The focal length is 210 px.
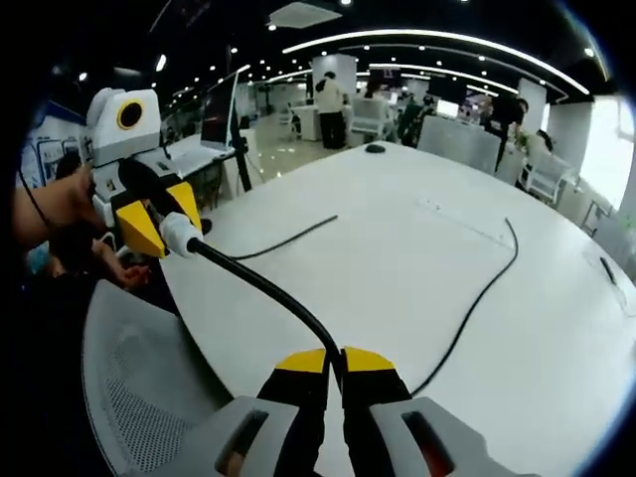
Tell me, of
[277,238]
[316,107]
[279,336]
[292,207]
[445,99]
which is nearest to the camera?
[279,336]

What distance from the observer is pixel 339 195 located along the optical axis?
0.575 m

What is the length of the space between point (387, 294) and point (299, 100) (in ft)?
19.638

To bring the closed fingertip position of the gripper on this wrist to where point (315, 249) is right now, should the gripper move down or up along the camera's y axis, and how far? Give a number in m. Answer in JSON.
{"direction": "up", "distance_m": 0.056}

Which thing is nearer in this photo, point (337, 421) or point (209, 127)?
point (337, 421)

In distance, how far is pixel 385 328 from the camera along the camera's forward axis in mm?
277

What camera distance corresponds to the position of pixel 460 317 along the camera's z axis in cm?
27.3

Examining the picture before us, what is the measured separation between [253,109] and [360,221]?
5.856 m

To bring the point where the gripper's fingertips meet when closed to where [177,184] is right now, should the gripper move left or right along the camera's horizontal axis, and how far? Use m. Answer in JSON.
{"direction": "left", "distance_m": 0.124}

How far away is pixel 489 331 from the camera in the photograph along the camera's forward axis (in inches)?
9.57

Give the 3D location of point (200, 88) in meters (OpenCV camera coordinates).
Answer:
(-3.467, -4.320, 3.714)

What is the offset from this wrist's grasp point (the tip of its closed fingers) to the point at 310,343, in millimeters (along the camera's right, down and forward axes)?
(-27, 70, 140)

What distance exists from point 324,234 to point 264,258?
136 mm

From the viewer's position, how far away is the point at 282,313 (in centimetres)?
30.3

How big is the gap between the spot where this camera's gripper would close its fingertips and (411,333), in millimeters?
193

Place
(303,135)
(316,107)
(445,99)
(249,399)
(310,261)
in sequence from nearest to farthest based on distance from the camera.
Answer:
(249,399), (310,261), (445,99), (316,107), (303,135)

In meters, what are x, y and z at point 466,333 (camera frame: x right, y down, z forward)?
(0.213, 0.132, 0.250)

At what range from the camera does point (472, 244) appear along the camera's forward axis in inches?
15.73

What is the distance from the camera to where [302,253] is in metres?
0.403

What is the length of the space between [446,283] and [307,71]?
6.676 meters

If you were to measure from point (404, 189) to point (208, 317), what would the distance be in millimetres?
612

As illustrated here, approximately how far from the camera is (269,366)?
0.785 feet

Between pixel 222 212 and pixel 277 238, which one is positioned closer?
pixel 277 238

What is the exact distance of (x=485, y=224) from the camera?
18.14 inches

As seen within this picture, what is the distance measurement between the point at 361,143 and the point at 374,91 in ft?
3.141

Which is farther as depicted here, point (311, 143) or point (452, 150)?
point (311, 143)

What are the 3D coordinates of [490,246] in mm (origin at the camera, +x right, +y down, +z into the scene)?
(388, 0, 390)
